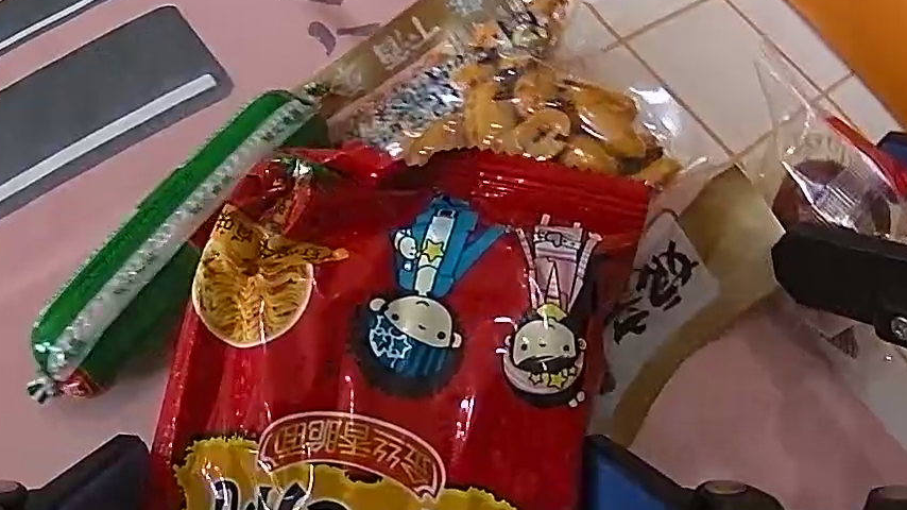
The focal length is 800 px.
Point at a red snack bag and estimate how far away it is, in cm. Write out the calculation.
Pixel: (370, 402)
Endpoints: (169, 375), (582, 462)
Span in the image = sqrt((582 - 169)^2 + (462 - 375)^2) = 422 px
True span: about 7.3 cm
Distance from the camera = focal length * true span / span in the image = 800 * 7.3 / 422 = 13.8 cm
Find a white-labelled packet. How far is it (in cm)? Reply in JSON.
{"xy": [667, 295], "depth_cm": 16.3}
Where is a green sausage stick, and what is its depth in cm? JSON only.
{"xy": [157, 242], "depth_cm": 16.1}
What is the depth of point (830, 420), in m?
0.167
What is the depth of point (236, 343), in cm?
13.5
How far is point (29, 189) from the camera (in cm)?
19.5
